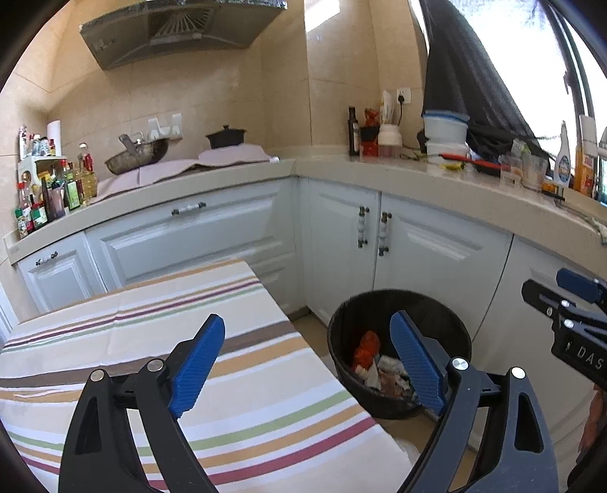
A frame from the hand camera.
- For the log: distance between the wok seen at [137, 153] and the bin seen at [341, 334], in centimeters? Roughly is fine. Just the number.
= 90
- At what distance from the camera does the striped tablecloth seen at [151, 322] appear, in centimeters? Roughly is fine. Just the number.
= 31
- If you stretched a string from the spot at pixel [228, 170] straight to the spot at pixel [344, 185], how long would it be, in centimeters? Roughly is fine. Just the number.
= 37
